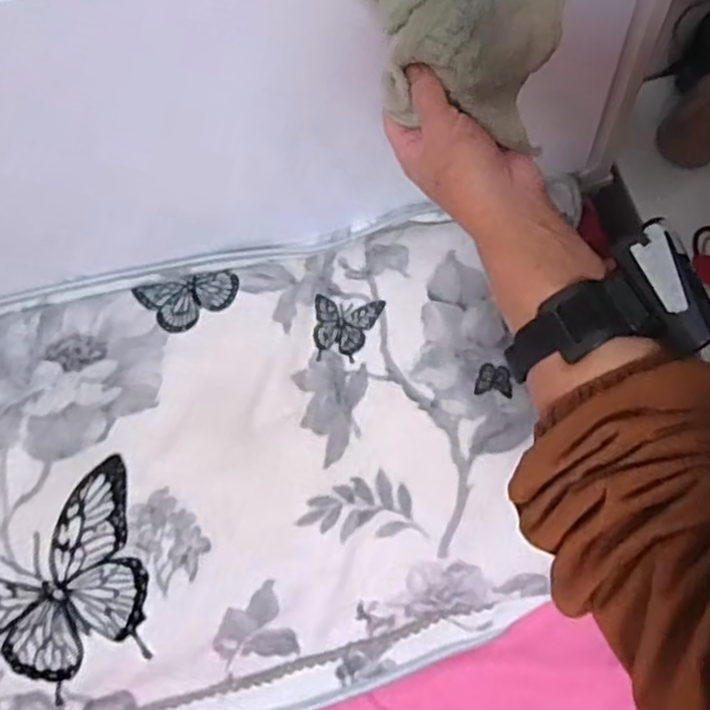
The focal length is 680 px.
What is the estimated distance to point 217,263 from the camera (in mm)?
718

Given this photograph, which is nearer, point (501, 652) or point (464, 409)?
point (464, 409)

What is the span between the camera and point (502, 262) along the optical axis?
377 mm

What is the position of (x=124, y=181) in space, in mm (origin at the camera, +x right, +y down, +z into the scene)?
(-225, -183, 696)

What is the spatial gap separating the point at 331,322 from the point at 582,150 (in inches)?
13.18

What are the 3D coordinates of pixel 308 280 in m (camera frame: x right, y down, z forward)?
(-0.041, -0.084, 0.699)

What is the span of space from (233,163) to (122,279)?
0.515 feet

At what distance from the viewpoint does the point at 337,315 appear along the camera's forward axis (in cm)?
67.5

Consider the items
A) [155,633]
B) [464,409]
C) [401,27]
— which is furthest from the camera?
[155,633]

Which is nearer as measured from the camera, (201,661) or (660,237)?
(660,237)

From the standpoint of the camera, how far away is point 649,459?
30.6 centimetres

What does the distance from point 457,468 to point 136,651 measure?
1.042 feet

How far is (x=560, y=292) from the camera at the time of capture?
358 mm

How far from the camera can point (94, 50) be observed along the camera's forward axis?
0.644 meters

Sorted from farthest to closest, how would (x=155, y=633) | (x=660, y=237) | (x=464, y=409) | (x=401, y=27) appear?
(x=155, y=633) → (x=464, y=409) → (x=401, y=27) → (x=660, y=237)

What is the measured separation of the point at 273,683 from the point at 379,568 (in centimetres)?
15.6

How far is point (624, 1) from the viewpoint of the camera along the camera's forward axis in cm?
48.4

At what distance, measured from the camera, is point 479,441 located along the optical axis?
24.82 inches

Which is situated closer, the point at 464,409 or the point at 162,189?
the point at 464,409

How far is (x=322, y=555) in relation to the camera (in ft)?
2.217

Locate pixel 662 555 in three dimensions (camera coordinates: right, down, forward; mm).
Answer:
(128, 77, 289)

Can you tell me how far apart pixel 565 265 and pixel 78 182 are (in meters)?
0.511

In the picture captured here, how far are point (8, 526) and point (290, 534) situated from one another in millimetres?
235
